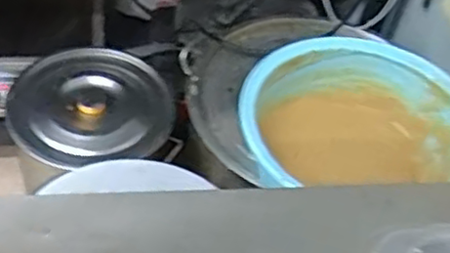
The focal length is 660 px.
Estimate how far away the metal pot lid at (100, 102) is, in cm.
127.7
